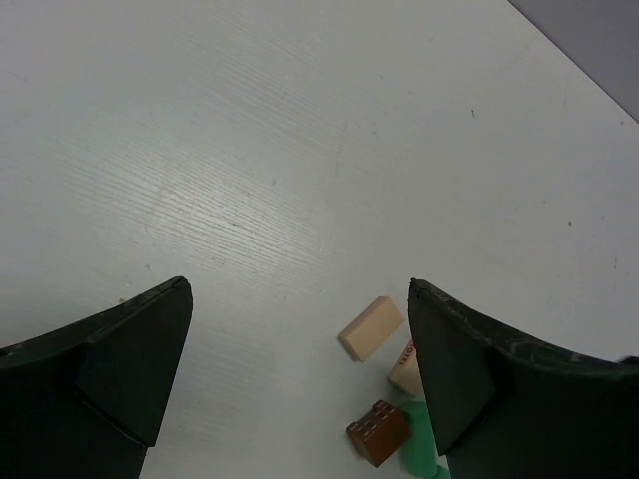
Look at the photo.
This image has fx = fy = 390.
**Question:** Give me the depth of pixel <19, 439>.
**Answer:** 2.6 inches

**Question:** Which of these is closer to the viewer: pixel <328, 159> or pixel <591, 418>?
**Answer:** pixel <591, 418>

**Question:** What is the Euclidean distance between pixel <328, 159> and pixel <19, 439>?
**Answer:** 12.9 inches

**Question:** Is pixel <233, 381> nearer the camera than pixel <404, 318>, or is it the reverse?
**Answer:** pixel <233, 381>

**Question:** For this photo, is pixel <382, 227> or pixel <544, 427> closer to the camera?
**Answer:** pixel <544, 427>

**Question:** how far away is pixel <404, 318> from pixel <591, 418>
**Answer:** 13.6 inches

